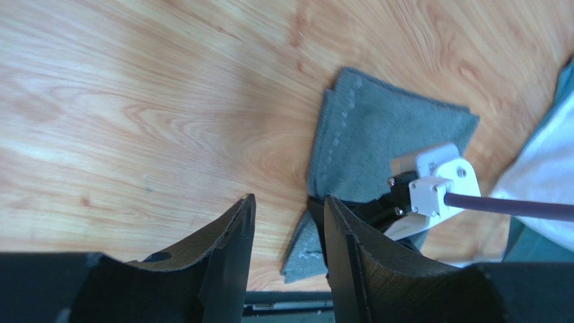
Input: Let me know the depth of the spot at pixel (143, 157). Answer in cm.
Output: ~23.1 centimeters
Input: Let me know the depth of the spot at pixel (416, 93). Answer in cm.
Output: ~34.9 centimeters
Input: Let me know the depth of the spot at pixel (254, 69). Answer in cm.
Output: ~24.4 centimeters
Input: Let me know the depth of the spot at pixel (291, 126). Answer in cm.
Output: ~28.6 centimeters
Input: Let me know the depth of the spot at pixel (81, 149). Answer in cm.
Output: ~20.9 centimeters
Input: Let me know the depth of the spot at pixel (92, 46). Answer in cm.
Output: ~18.7 centimeters
